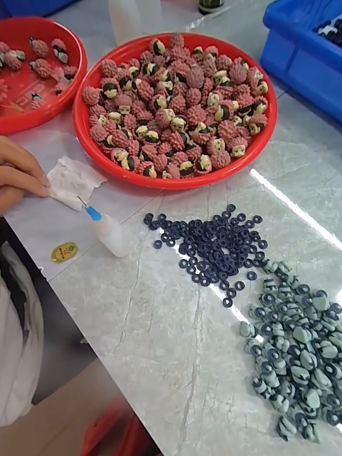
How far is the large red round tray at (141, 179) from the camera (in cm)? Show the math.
Edge pixels: (71, 112), (277, 111)
True size ≈ 25.0 cm
Apparent size = √((277 − 71)² + (112 − 111)²) = 206 px
Focal length ≈ 210 px
Distance = focal length × true size ÷ apparent size = 210 × 25.0 ÷ 206 = 25.5 cm
